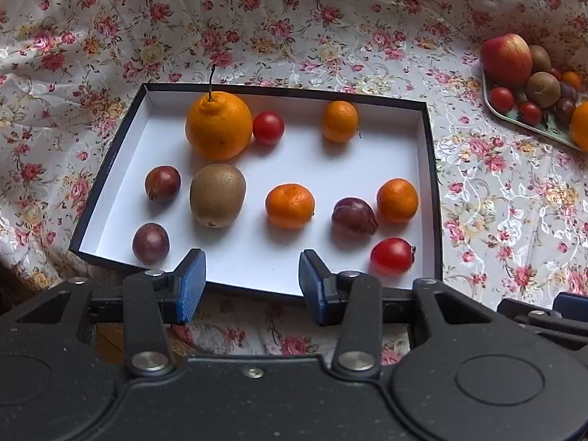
To reach the small tray at (250, 254), which vertical direction in the picture must the kiwi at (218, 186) travel?
(1) up (2) down
Answer: 2
For the kiwi at (218, 186) to reach the location of the stemless orange mandarin at (289, 203), what distances along the camera's left/right, up/down and forward/back are needed?
(1) left 2.4 inches, down 0.6 inches, back 0.2 inches (2) right 2.4 inches, down 0.6 inches, back 0.2 inches
Answer: 2
Robot gripper fingers open to 1 inch: is the kiwi too wide to fit between them?
(1) No (2) Yes
Answer: 2
